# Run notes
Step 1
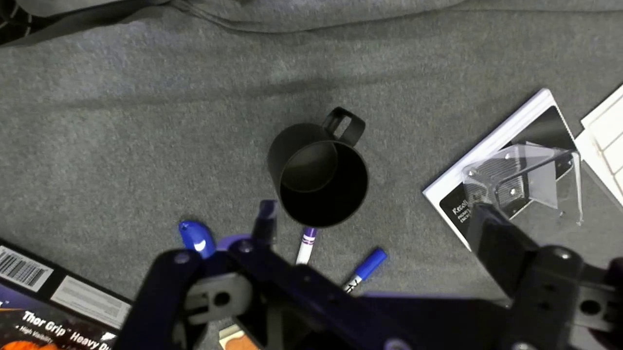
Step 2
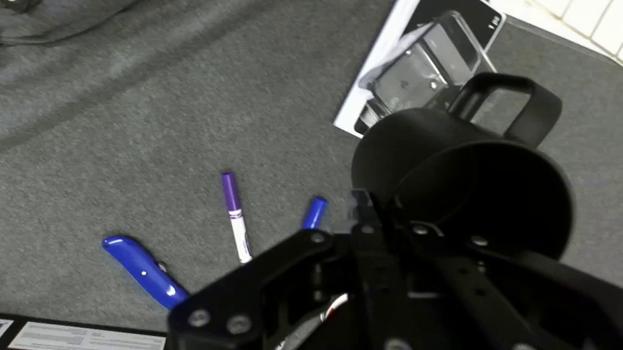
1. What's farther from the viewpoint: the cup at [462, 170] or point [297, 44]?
point [297, 44]
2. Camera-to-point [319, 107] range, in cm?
41.3 centimeters
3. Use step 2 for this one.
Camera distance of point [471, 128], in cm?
15.2 centimeters
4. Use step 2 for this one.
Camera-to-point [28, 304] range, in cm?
41.9 centimeters
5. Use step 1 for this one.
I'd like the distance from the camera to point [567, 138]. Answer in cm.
46.6 centimeters
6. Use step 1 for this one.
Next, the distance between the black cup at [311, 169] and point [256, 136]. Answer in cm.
7.2 centimeters
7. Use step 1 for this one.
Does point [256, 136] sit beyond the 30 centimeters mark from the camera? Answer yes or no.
yes
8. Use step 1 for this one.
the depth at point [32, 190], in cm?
36.2 centimeters
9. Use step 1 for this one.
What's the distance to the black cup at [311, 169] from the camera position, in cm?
38.7 centimeters
